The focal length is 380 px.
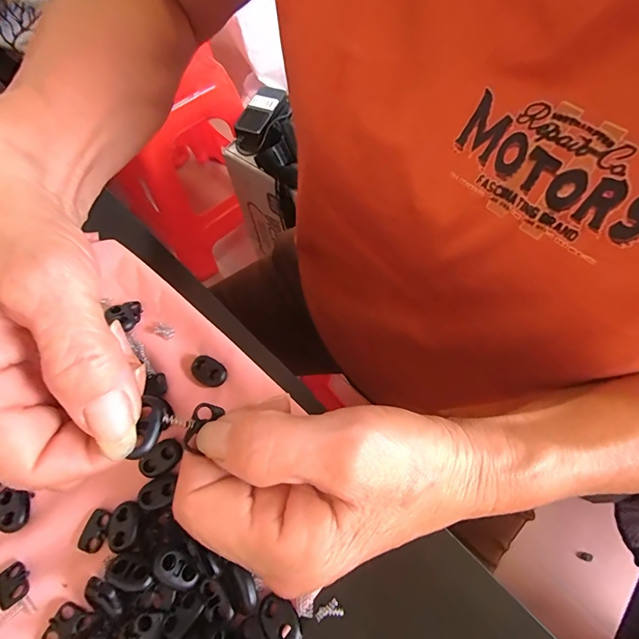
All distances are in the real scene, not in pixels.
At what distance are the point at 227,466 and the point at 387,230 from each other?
0.158 metres

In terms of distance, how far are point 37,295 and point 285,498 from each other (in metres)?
0.101

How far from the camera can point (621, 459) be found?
0.157 metres

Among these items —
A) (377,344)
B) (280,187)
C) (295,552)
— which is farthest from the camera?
(280,187)

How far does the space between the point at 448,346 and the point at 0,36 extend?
32.77 inches

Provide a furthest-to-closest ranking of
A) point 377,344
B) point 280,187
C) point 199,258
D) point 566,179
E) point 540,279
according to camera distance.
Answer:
1. point 199,258
2. point 280,187
3. point 377,344
4. point 540,279
5. point 566,179

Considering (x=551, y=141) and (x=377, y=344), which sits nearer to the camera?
(x=551, y=141)

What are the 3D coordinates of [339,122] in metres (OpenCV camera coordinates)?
(0.011, -0.108, 0.208)

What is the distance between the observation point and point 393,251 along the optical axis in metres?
0.232

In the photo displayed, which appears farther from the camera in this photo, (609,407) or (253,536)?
(609,407)

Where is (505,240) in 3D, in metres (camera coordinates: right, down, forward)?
(0.086, -0.037, 0.175)

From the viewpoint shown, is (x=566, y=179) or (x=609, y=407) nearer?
(x=566, y=179)

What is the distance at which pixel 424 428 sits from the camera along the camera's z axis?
0.449 feet

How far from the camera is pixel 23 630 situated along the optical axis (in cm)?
16.6

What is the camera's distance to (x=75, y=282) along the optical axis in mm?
123

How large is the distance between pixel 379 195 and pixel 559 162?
8.8cm

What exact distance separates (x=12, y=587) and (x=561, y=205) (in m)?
0.289

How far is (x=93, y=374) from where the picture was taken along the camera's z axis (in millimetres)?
119

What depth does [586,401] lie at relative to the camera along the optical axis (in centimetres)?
18.0

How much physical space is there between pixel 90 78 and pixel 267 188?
537 mm

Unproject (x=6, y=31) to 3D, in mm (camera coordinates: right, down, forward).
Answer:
(-493, -453, 597)

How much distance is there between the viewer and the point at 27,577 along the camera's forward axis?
0.174m

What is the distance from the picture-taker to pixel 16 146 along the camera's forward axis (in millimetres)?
154
